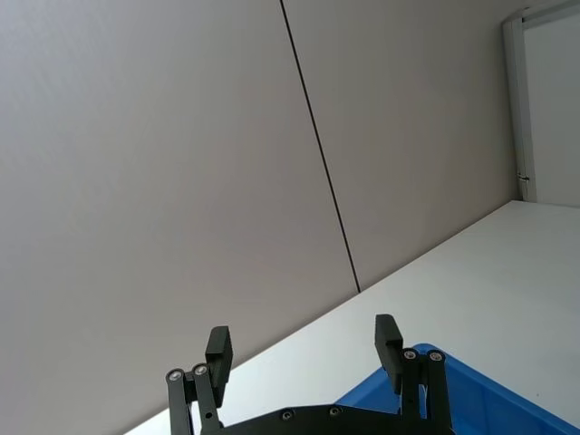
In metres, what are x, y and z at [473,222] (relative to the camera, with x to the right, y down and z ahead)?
(0.371, 0.021, 0.725)

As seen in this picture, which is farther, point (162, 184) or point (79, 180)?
point (162, 184)

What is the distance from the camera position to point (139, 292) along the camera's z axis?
447 millimetres

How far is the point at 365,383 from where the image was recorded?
0.328m

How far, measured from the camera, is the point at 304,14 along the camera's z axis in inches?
19.52

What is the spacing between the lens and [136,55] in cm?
41.1

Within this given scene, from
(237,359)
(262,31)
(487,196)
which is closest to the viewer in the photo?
(262,31)

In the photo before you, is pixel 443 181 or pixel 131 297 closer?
pixel 131 297

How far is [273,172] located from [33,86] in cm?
29.2

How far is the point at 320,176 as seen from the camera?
0.548m

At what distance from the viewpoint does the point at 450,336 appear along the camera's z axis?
1.476 ft

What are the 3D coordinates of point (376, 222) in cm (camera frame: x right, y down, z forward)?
(14.5, 1.8, 61.3)

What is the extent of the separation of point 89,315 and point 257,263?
8.70 inches

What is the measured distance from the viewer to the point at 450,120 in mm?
650

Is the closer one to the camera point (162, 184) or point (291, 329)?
point (162, 184)

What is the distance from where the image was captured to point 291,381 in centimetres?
44.8

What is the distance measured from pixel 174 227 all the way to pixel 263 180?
13.6cm

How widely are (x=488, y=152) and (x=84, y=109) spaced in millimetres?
701

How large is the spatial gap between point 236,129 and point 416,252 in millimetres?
408

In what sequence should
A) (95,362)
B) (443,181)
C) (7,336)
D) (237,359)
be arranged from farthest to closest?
(443,181) > (237,359) > (95,362) > (7,336)

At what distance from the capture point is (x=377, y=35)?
0.551 meters

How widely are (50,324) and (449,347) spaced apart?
47.2cm

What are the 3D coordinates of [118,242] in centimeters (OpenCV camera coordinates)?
(-20.9, 3.7, 42.9)
